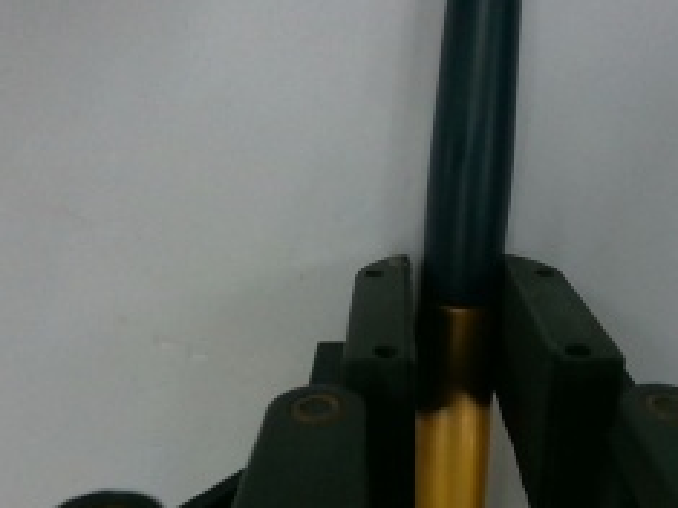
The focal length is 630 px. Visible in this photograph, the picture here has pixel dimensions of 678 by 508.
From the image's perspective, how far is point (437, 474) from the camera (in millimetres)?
91

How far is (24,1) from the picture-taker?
104mm

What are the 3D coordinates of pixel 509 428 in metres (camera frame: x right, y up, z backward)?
(0.024, -0.024, -0.084)

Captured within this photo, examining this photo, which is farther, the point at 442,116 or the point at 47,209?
the point at 47,209

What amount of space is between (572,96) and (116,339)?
88 mm

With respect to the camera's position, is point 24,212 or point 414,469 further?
point 24,212

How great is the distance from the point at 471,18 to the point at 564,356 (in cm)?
4.9

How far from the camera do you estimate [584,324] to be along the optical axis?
7.3cm

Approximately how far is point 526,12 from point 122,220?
7.5cm

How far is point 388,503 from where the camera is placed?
0.07 m

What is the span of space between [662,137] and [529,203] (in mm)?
24

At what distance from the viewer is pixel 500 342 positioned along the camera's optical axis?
89mm

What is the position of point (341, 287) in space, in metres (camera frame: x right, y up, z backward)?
(0.001, -0.006, -0.109)

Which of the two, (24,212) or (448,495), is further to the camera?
(24,212)

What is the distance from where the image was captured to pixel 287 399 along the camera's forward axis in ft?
0.23

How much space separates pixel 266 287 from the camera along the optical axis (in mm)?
110

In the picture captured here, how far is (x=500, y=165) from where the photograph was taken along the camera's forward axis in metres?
0.09

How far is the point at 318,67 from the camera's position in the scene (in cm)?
10.2

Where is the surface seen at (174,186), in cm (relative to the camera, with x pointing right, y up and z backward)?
(-2.7, 1.1, -10.8)

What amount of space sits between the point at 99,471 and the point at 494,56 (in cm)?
10.0

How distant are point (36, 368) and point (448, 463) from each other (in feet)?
0.25
